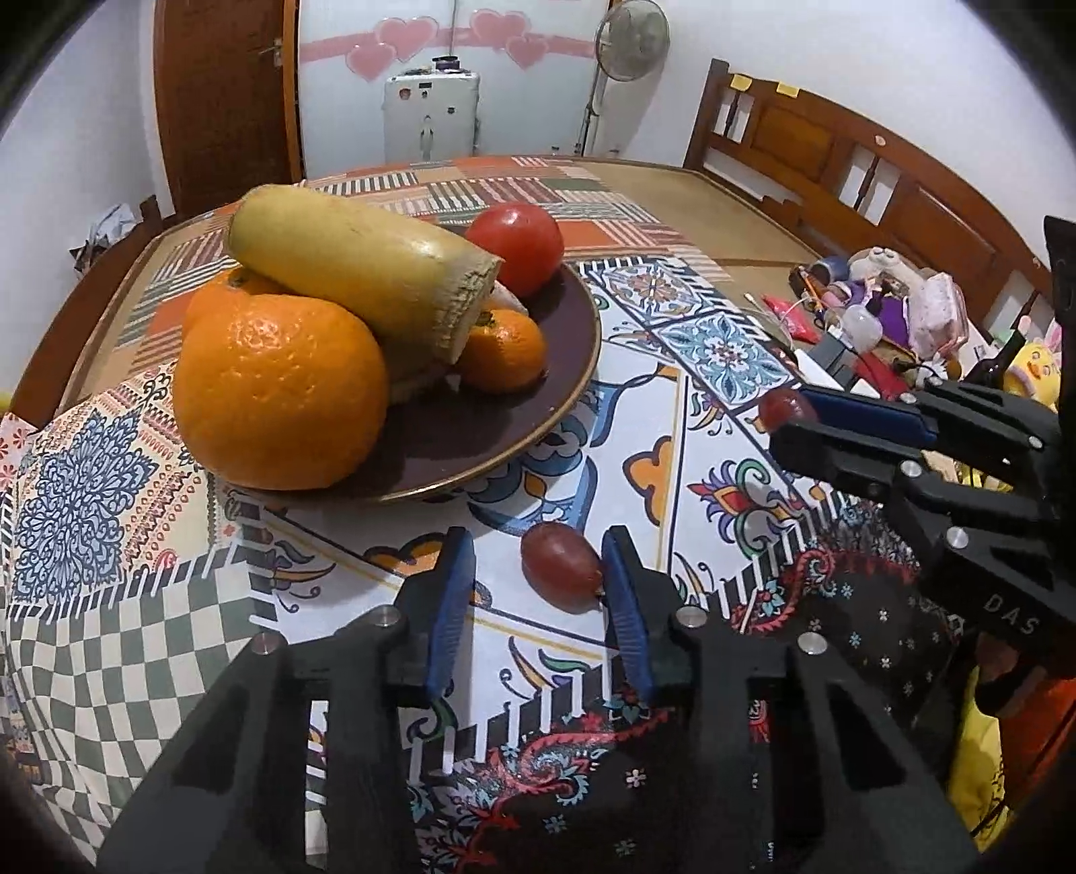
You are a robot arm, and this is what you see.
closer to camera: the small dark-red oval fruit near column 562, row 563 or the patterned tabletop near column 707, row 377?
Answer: The small dark-red oval fruit
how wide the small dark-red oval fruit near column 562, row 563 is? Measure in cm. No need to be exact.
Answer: 2 cm
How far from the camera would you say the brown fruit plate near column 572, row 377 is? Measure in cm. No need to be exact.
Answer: 15 cm
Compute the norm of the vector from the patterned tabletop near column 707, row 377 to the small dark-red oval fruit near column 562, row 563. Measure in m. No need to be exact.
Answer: 0.13 m
